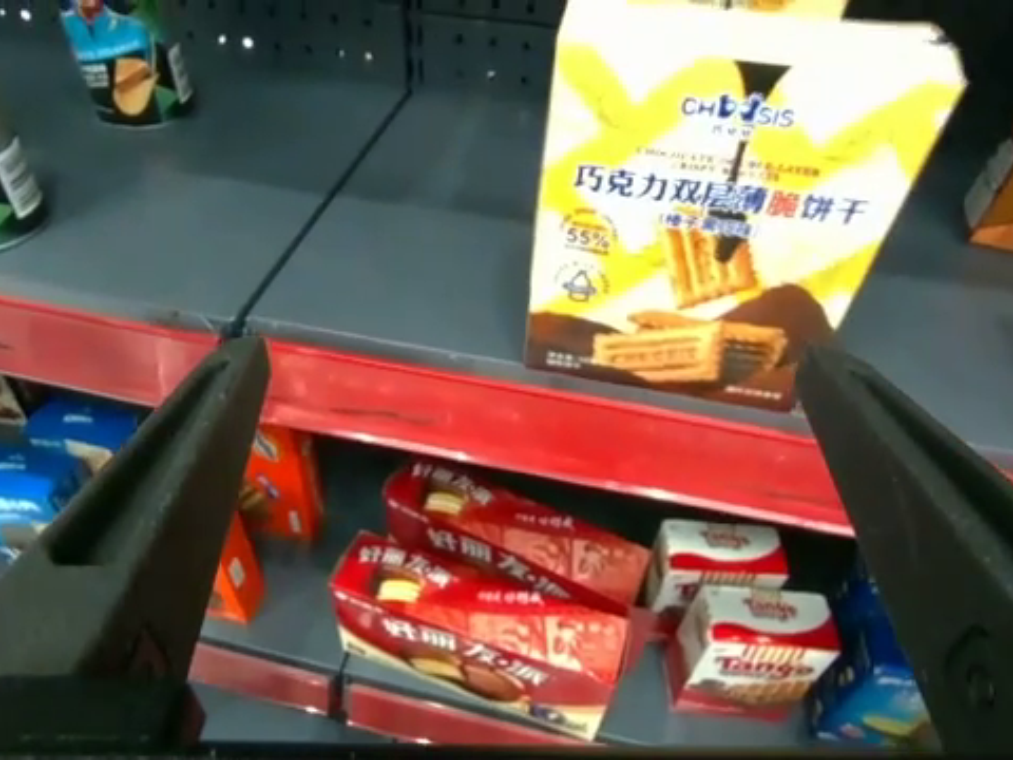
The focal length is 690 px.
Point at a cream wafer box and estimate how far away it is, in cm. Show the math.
Position in the image: (735, 191)
Opposite edges: (541, 172), (895, 216)
Size in pixels = sqrt((895 - 541)^2 + (216 - 172)^2) = 357 px
Physical size: about 11.1 cm
Distance from the camera = focal length * physical size / size in pixels = 690 * 11.1 / 357 = 21.5 cm
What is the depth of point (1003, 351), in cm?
31.6
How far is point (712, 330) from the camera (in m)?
0.255
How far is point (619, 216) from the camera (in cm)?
22.9
